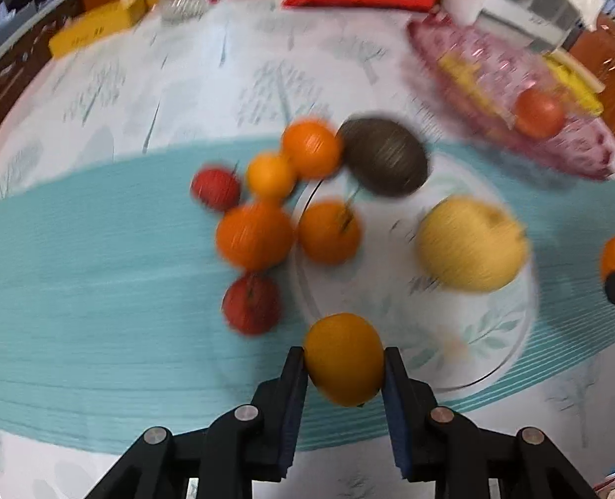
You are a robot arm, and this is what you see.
more remote of the white plate at [499, 340] and the small orange at [344, 358] = white plate
lens-to-bench at [92, 261] distance (millimetres) = 185
the dark avocado at [385, 156] depth from viewpoint (millimetres) = 182
point [243, 378] z-depth (millimetres) = 163
